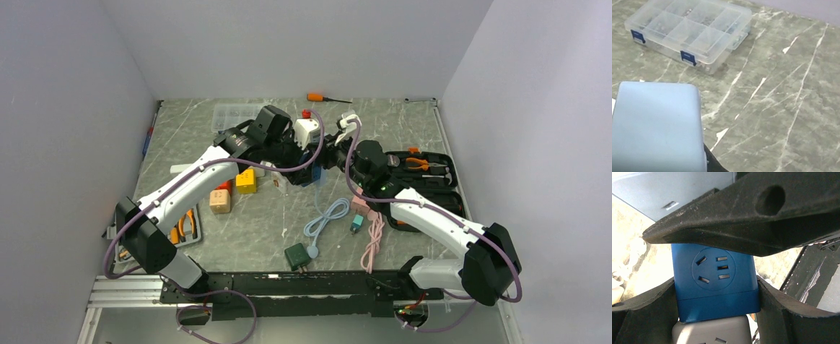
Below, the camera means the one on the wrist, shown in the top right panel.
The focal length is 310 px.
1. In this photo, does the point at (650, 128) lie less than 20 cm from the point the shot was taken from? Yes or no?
yes
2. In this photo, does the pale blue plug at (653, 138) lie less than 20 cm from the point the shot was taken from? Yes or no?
yes
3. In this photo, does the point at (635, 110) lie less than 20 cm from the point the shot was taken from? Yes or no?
yes
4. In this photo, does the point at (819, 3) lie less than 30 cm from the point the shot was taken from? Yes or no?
no
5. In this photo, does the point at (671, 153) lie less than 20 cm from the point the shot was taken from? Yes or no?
yes
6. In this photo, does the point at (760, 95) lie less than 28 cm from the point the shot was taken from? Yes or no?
no
